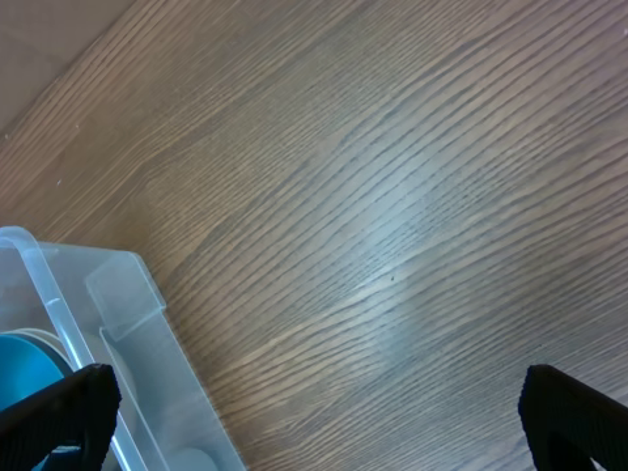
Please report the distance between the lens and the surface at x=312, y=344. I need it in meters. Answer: 0.382
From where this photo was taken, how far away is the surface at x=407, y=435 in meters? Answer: 0.357
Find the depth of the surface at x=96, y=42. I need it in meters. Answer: 0.456
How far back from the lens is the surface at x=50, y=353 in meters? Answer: 0.350
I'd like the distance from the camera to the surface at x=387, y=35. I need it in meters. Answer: 0.365
